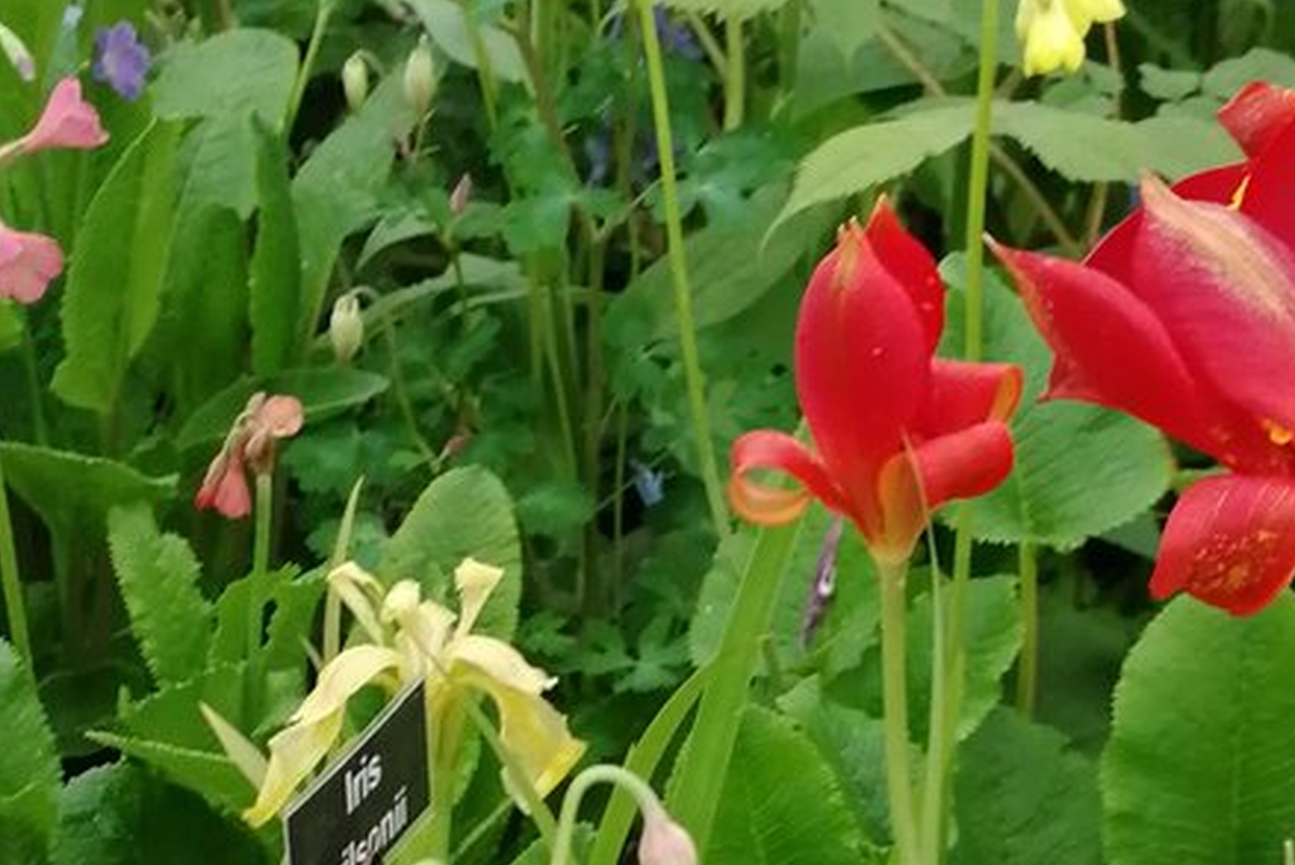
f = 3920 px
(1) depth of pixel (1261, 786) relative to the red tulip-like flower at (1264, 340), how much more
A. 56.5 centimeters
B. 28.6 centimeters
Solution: B. 28.6 centimeters
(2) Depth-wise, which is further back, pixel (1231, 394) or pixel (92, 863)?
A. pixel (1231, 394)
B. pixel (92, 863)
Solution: B. pixel (92, 863)
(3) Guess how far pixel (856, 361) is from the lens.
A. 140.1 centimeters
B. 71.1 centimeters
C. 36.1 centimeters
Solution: B. 71.1 centimeters
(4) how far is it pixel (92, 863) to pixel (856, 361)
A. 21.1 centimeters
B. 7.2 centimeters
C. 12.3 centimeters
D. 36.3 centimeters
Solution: D. 36.3 centimeters
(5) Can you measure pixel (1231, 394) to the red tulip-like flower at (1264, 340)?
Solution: 1.1 centimeters
